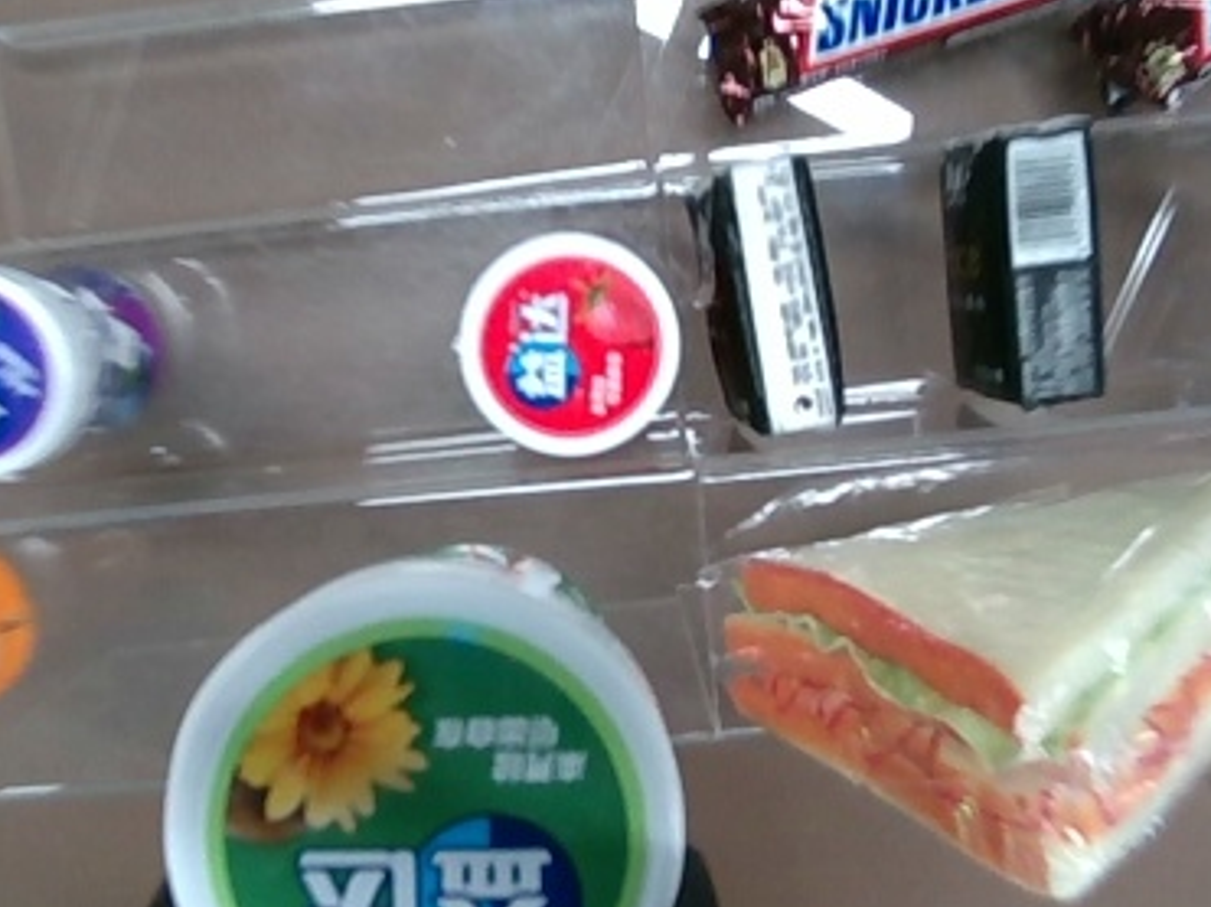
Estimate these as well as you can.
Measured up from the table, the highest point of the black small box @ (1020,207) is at 14.1 cm.
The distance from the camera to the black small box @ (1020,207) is 32.6 cm.
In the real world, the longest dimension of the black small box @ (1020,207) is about 7.1 cm.
